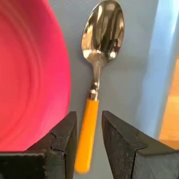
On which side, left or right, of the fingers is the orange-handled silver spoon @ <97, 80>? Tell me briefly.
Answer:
Looks like right.
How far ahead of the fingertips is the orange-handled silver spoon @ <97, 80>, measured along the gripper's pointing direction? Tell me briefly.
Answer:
Approx. 2.8 inches.
